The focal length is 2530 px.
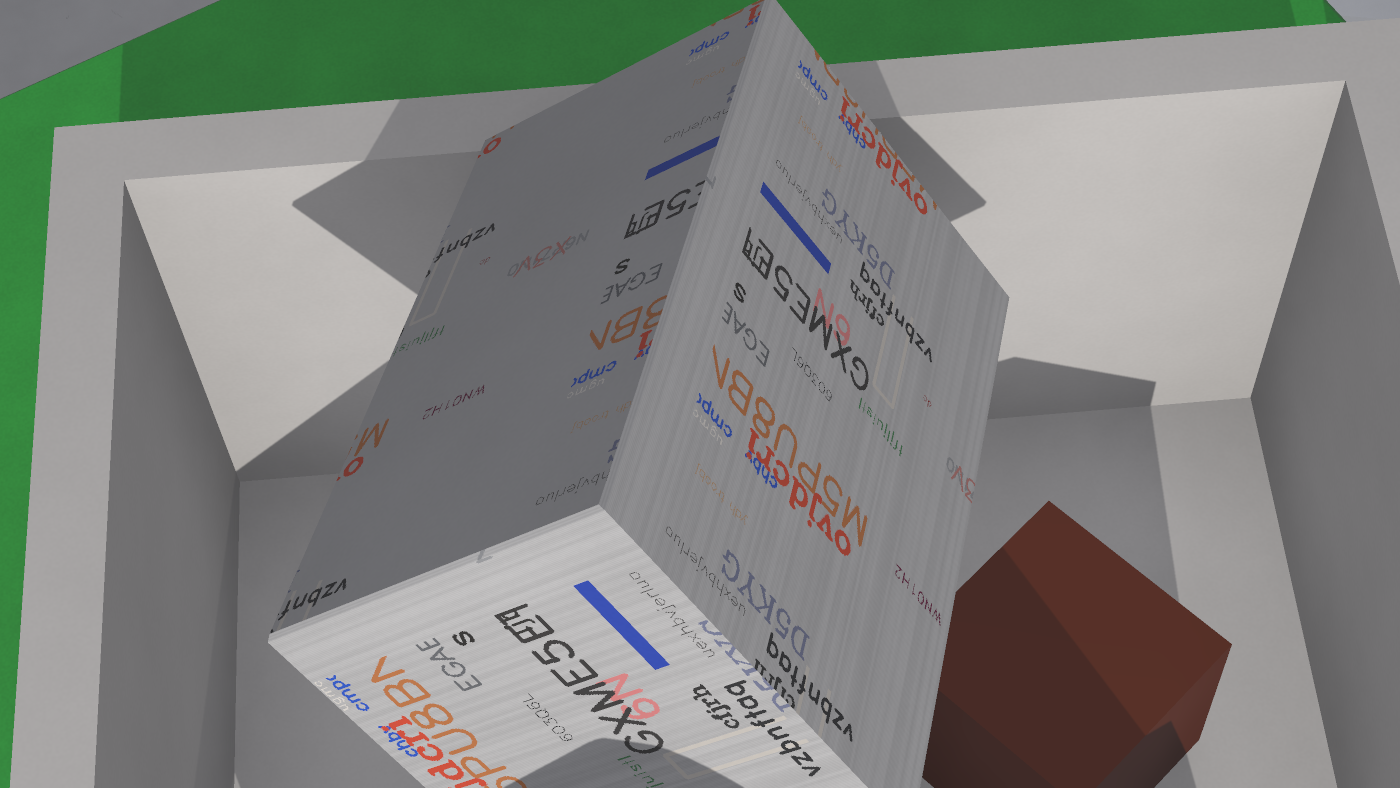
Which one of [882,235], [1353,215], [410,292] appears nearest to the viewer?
[882,235]

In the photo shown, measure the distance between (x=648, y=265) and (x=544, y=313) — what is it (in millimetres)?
22

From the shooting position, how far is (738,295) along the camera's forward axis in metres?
0.401

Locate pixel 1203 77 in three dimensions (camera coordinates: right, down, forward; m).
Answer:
(0.096, -0.060, 0.483)

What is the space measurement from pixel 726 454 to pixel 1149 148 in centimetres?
15.1

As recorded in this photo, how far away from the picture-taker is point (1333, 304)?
1.651 feet

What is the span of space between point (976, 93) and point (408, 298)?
124 mm

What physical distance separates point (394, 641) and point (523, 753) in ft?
0.096

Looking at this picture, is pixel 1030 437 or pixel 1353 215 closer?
pixel 1353 215

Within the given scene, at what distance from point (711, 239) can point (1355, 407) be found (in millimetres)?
159

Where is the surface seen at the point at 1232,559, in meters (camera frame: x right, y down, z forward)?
(0.118, 0.037, 0.560)

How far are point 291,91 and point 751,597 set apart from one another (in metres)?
0.306

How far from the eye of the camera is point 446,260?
0.450 meters

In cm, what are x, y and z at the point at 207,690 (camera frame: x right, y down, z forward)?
(-10.1, 6.1, 51.9)

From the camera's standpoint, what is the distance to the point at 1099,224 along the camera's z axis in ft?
1.695

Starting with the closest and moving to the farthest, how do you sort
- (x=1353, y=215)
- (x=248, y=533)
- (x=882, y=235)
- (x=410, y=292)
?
1. (x=882, y=235)
2. (x=1353, y=215)
3. (x=410, y=292)
4. (x=248, y=533)

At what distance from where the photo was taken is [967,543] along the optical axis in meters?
0.564

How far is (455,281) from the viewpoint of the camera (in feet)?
1.446

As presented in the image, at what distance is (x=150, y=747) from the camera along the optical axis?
0.460 metres

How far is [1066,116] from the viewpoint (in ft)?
1.589

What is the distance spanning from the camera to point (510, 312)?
41.8 cm

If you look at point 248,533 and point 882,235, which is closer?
point 882,235
